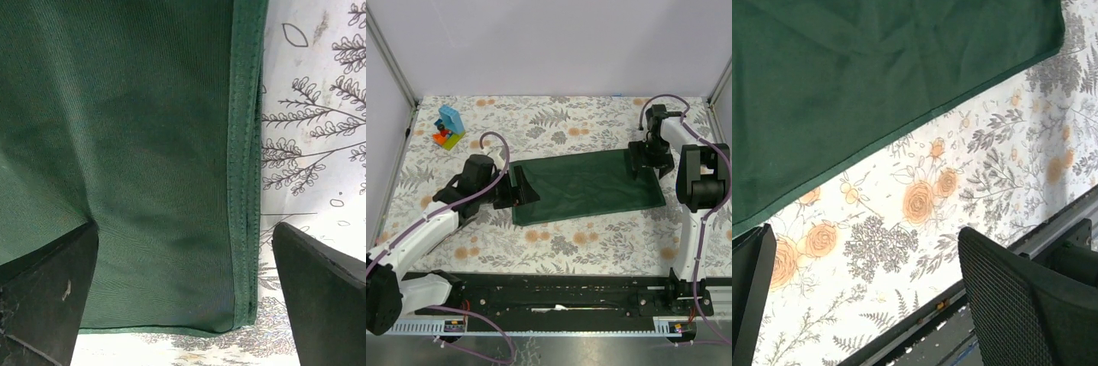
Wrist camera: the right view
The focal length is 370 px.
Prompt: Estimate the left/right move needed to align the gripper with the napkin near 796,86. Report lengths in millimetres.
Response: Left by 48 mm

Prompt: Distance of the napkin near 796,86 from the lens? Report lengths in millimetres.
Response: 252 mm

